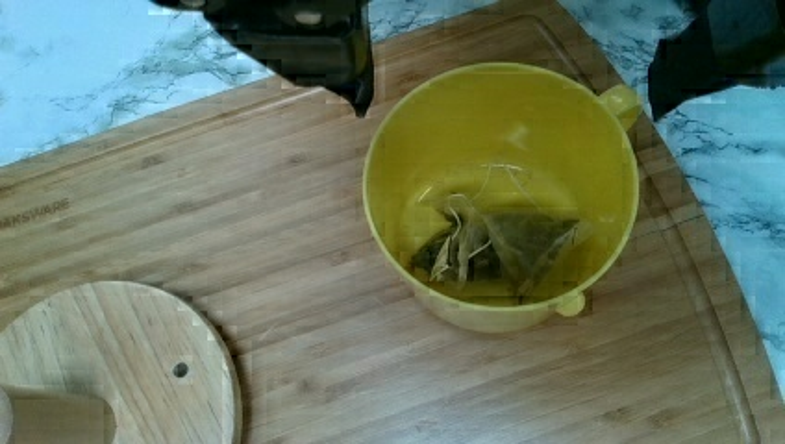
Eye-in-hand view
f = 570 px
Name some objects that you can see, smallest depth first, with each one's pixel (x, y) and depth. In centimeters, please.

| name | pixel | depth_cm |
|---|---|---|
| yellow plastic cup | [574, 145] | 25.8 |
| tea bag | [519, 246] | 27.4 |
| round wooden paper-towel holder | [110, 361] | 27.5 |
| wooden cutting board | [243, 204] | 32.6 |

